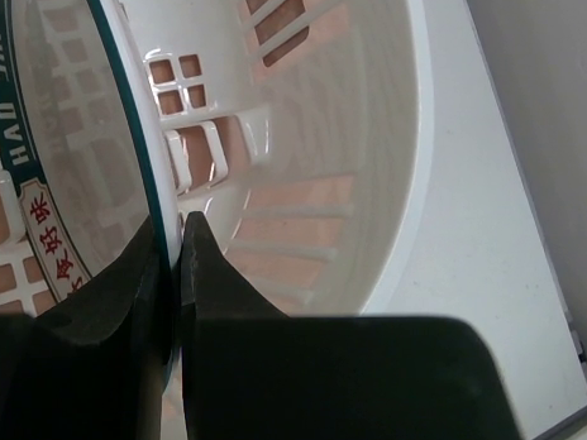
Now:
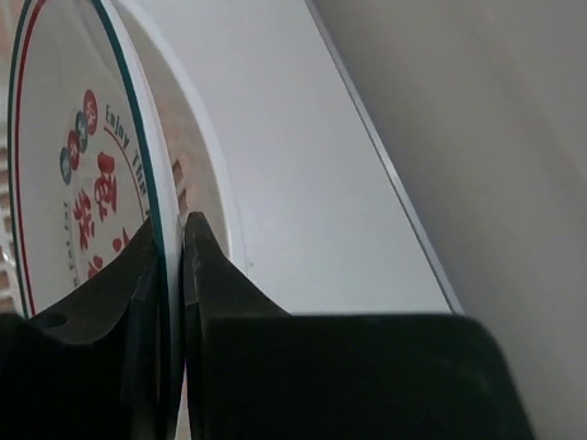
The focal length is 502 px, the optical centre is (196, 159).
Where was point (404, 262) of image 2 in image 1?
[480, 120]
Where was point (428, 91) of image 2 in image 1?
out of view
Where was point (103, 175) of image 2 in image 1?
moved
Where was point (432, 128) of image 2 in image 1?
out of view
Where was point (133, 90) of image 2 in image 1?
moved
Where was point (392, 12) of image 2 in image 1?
out of view
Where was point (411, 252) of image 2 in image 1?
[488, 110]
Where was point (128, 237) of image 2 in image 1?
moved
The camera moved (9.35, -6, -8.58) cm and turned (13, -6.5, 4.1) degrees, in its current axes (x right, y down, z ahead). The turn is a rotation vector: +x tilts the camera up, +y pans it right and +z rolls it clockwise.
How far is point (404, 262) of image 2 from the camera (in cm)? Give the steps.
Same point in image 1: (480, 120)
Lens distortion: small
Without the rotation = (480, 120) rotated by (-13, 6.5, -4.1) degrees = (562, 212)
Disparity in x = 562 - 404 = 158 px
Pixels from centre = 562 - 196 = 366 px
Depth = (focal length × move right - pixels from centre × move ahead) / disparity = (502 × 9.35 - 366 × (-8.58)) / 158 = (4693.7 - (-3140.28)) / 158 = 7833.98 / 158 = 49.6 cm
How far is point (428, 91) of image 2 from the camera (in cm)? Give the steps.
Same point in image 1: out of view, so can't triangulate
Depth by eye ≈ 50.9 cm
